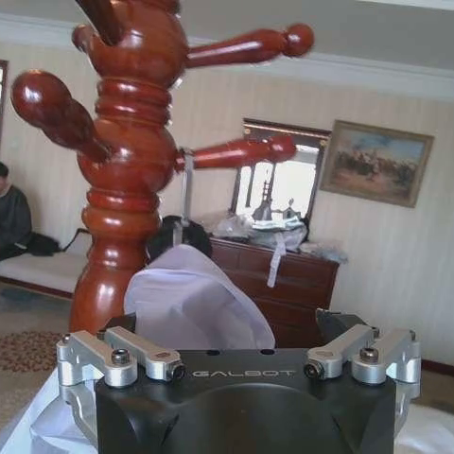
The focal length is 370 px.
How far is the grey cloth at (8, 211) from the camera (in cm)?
329.3
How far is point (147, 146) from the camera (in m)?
0.33
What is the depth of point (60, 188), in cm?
367.5
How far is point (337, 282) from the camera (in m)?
3.38
